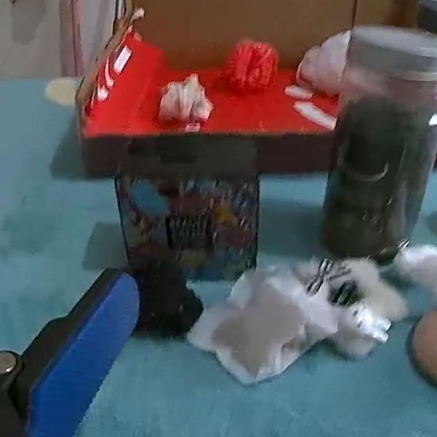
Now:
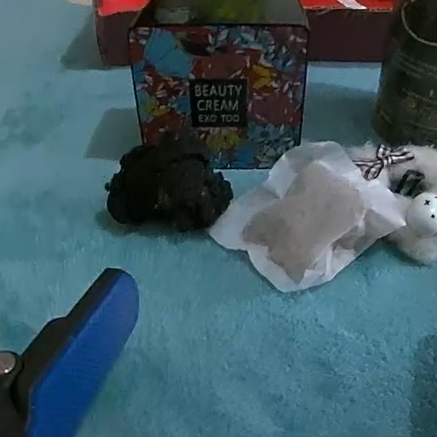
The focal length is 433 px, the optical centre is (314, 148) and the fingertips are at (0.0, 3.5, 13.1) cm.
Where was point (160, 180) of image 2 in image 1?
[147, 298]
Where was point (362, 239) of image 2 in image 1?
[305, 342]
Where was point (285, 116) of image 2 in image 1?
[243, 242]
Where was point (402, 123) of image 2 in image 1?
[342, 239]
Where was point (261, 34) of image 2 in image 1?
[221, 183]
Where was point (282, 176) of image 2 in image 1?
[242, 292]
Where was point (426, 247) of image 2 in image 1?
[356, 346]
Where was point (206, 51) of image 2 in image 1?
[177, 194]
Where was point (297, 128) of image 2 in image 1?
[254, 251]
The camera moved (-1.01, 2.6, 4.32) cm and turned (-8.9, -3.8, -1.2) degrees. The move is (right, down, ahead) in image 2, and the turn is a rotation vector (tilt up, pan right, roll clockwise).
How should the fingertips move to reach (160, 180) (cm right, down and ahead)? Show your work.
Same point in image 1: (147, 298)
Lens distortion: too large to triangulate
Depth ~ 13.7 cm
Right of the camera ~ -5.1 cm
Down from the camera ~ 1.1 cm
From the fingertips = (right, down, depth) - fingertips = (-5.1, 1.1, 13.7) - (0.0, 3.5, 13.1) = (-5.1, -2.4, 0.6) cm
Would the fingertips close on that exact spot? no
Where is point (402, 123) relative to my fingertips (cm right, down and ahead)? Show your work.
Same point in image 1: (342, 239)
Lens distortion: small
With the camera's turn undone = (342, 239) rotated by (8.9, 3.8, 1.2) degrees = (369, 172)
Disparity in y = 172 - 123 = 49 px
Pixels from centre = 172 - 148 = 24 px
Depth = (focal length * move down - pixels from centre * move ahead) / disparity = (433 * 2.6 - 24 * 4.32) / 49 = (1125.8 - 103.68) / 49 = 1022.12 / 49 = 20.9 cm
Right of the camera = (x - centre x) * depth / focal length = (402 - 314) * 20.9 / 433 = 4.2 cm
Down from the camera = (y - centre y) * depth / focal length = (123 - 148) * 20.9 / 433 = -1.2 cm
From the fingertips = (right, down, depth) - fingertips = (4.2, -1.2, 20.9) - (0.0, 3.5, 13.1) = (4.2, -4.7, 7.8) cm
Would the fingertips close on that exact spot? no
